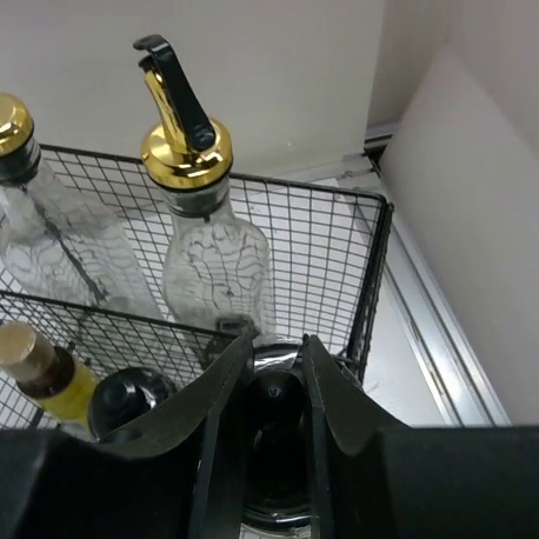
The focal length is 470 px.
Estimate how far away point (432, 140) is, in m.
0.525
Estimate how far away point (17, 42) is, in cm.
39.1
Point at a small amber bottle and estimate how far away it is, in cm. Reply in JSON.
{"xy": [48, 376], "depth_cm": 28.7}
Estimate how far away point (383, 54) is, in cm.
51.4
